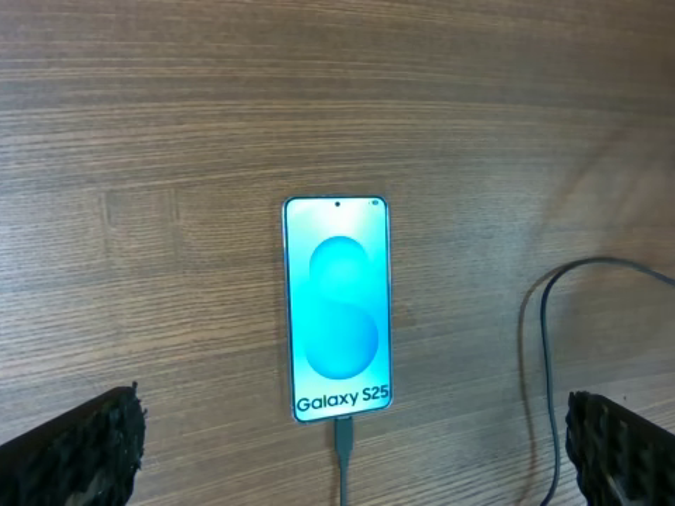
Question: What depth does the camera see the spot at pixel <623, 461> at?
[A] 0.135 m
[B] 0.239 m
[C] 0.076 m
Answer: C

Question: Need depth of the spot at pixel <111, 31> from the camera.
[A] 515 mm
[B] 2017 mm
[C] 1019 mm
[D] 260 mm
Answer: D

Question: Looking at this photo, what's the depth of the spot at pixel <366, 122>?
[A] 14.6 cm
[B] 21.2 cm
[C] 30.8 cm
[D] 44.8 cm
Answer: C

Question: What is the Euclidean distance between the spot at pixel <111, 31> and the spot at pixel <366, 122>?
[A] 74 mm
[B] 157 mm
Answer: B

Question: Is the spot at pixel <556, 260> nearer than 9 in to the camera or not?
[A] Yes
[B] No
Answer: B

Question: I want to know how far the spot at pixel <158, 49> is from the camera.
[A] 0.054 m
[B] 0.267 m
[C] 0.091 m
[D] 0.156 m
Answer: B

